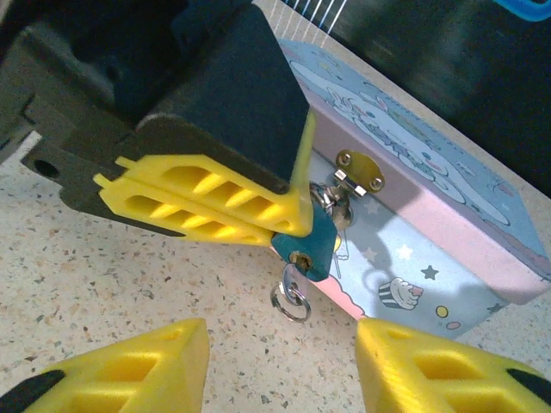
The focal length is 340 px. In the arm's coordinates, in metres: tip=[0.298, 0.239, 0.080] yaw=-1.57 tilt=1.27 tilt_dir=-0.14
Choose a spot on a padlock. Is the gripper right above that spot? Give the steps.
Padlock: pixel (312, 245)
Where the gripper would land: (212, 402)
Offset right in the picture ≈ 0.010 m
Offset up in the picture ≈ 0.032 m
Picture right, in the arm's axes = (cos(yaw), sin(yaw)) = (cos(-1.57), sin(-1.57)) = (0.001, -1.000)
Picture up, in the arm's axes = (-sin(yaw), cos(yaw)) = (1.000, 0.001)
Move = offset right × picture right + offset up × picture up = 0.010 × (0.001, -1.000) + 0.032 × (1.000, 0.001) = (0.032, -0.010) m
Target = tip + move = (0.298, 0.239) + (0.032, -0.010) = (0.330, 0.229) m
Distance to move = √(0.032² + (-0.010)²) = 0.034 m
Lined up (within 0.02 m)? 0.034 ≥ 0.02, so no
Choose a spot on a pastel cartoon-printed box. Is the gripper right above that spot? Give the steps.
Pastel cartoon-printed box: pixel (430, 258)
Where the gripper would land: (212, 402)
Offset right in the picture ≈ 0.069 m
Offset up in the picture ≈ 0.044 m
Picture right, in the arm's axes = (cos(yaw), sin(yaw)) = (cos(-1.57), sin(-1.57)) = (0.001, -1.000)
Picture up, in the arm's axes = (-sin(yaw), cos(yaw)) = (1.000, 0.001)
Move = offset right × picture right + offset up × picture up = 0.069 × (0.001, -1.000) + 0.044 × (1.000, 0.001) = (0.044, -0.069) m
Target = tip + move = (0.298, 0.239) + (0.044, -0.069) = (0.342, 0.170) m
Distance to move = √(0.044² + (-0.069)²) = 0.082 m
Lined up (within 0.02 m)? 0.082 ≥ 0.02, so no
